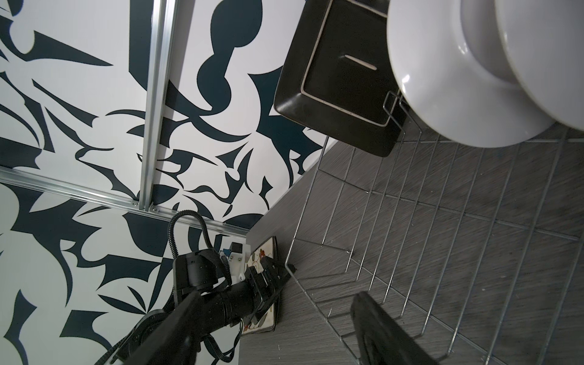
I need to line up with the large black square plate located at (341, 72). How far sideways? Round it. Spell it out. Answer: Ten centimetres right
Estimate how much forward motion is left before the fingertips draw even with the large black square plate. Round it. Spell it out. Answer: Twenty-seven centimetres
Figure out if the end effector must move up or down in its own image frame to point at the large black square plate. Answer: Up
